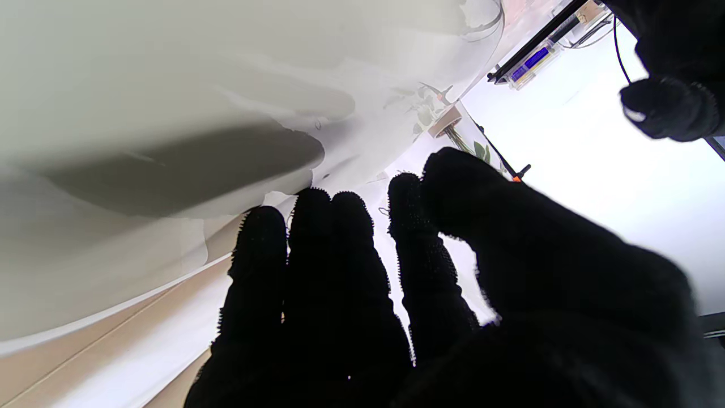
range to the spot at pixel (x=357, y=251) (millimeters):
108
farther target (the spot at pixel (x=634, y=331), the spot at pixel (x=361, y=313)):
spot at pixel (x=361, y=313)
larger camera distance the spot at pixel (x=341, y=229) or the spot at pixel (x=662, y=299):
spot at pixel (x=341, y=229)
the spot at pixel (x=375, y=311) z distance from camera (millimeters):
97
